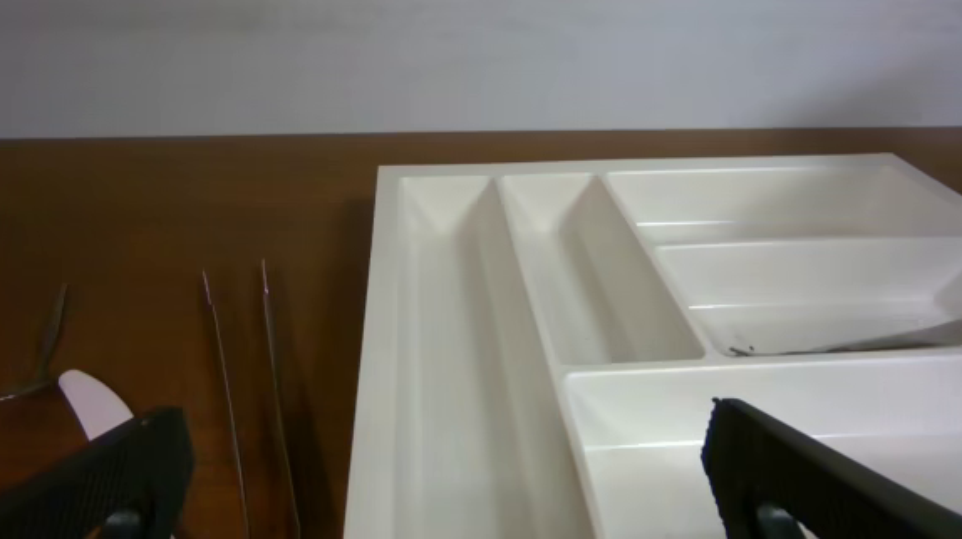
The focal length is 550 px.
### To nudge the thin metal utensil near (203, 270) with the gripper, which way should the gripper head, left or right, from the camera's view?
left

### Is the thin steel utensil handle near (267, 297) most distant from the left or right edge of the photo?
right

